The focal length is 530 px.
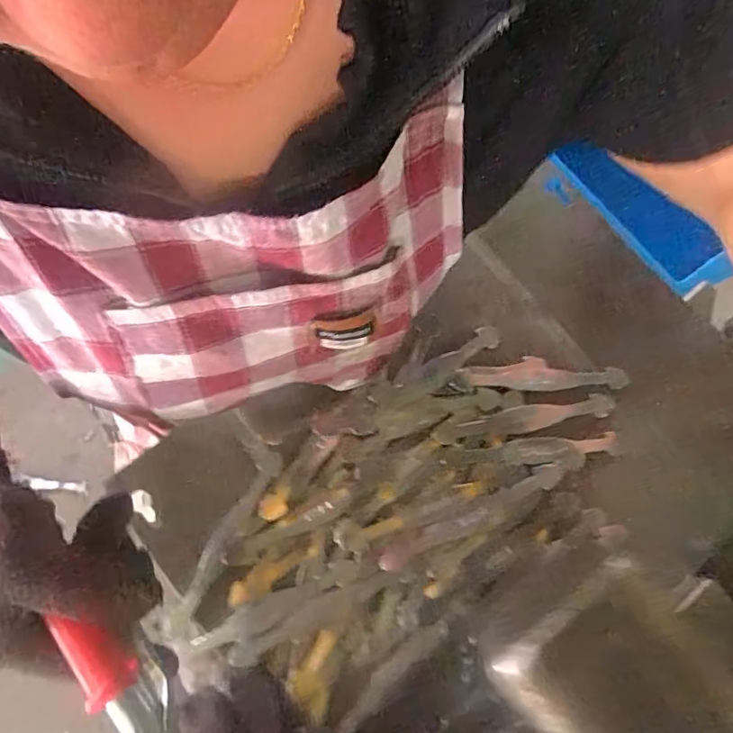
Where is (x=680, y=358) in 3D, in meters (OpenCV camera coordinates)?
(0.262, -0.006, 0.444)

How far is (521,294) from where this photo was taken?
1.479 ft

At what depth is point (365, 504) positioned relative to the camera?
1.322ft

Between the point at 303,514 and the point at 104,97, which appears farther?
the point at 303,514

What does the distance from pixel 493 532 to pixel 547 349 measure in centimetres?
15.5

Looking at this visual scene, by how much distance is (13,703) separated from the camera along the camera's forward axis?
1.202 meters

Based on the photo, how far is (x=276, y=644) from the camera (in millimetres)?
379

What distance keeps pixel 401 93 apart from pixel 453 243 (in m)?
0.108

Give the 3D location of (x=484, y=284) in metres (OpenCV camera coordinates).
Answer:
(0.099, -0.069, 0.446)

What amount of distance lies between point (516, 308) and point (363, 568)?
9.53 inches

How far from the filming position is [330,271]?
261mm

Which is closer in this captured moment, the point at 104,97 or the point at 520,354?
the point at 104,97

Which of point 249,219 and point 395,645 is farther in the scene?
point 395,645

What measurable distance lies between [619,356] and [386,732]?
33.5 centimetres

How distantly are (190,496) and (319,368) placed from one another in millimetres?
159

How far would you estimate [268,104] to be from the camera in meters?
0.217

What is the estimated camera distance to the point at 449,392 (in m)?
0.424

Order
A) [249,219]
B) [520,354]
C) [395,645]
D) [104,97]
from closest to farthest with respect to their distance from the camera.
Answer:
[104,97] < [249,219] < [395,645] < [520,354]

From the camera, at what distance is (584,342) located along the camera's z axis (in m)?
0.446

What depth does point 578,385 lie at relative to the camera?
43.4cm

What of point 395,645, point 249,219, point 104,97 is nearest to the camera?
point 104,97

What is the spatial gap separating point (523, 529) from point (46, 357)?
0.330 m

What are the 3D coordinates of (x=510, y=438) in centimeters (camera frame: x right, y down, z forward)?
(11.3, 5.7, 41.6)
